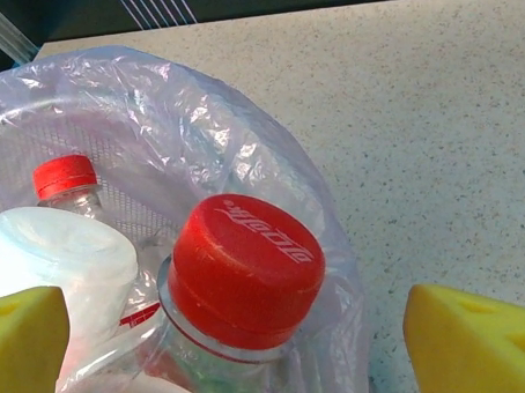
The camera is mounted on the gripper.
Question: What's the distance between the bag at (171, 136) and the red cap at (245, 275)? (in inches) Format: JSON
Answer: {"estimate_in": 3.1}

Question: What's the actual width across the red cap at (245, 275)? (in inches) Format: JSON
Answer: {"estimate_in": 1.1}

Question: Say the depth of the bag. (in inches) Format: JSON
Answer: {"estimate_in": 6.0}

